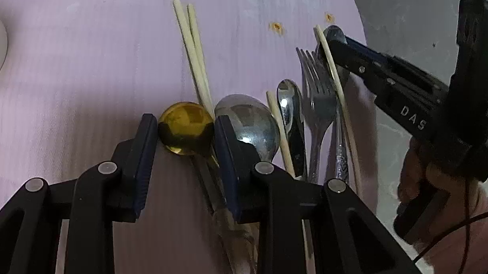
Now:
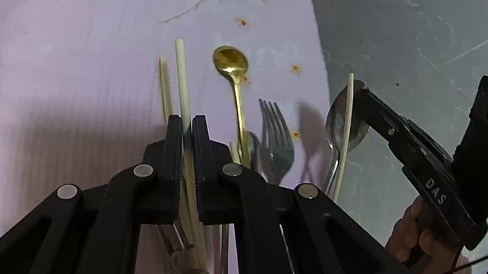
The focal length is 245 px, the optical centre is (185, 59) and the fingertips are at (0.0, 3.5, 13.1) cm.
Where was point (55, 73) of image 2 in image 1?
[83, 29]
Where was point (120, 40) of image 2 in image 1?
out of view
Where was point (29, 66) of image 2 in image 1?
[56, 25]
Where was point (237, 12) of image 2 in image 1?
out of view
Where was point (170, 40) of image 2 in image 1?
out of view
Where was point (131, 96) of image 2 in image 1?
[161, 43]
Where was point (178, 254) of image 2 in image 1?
[217, 214]
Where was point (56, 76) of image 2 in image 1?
[84, 31]
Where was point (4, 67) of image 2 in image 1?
[31, 30]
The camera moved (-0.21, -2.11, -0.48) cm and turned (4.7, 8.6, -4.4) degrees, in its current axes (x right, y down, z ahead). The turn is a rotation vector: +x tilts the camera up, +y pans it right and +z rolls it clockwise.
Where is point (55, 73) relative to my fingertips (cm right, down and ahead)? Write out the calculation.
In image 1: (83, 29)
Lens distortion: too large to triangulate
Estimated depth ≈ 13.1 cm
Right of the camera ≈ -7.7 cm
Down from the camera ≈ 0.8 cm
From the fingertips = (right, down, depth) − fingertips = (-7.7, 0.8, 13.1) − (0.0, 3.5, 13.1) = (-7.7, -2.7, 0.0) cm
Would the fingertips close on that exact spot? no
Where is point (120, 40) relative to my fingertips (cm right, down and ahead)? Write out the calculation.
In image 1: out of view, so can't triangulate
Estimated depth ≈ 15.5 cm
Right of the camera ≈ -4.3 cm
Down from the camera ≈ -1.2 cm
From the fingertips = (right, down, depth) − fingertips = (-4.3, -1.2, 15.5) − (0.0, 3.5, 13.1) = (-4.3, -4.7, 2.4) cm
Would the fingertips close on that exact spot? no
